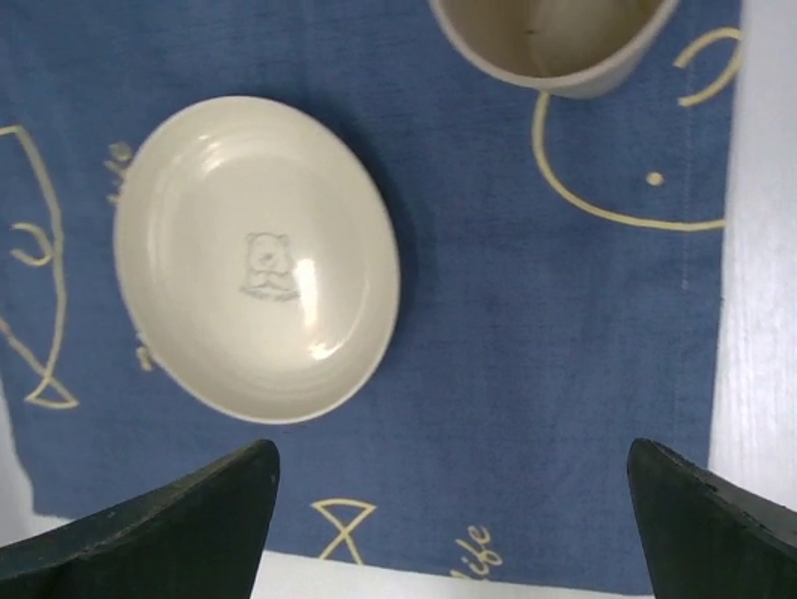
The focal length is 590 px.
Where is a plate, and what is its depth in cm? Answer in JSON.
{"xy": [257, 264], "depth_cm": 38.1}
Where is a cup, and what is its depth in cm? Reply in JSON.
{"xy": [575, 48], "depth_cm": 30.2}
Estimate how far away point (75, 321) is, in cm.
43.7
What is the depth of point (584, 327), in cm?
34.0
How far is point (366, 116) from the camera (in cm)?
33.9
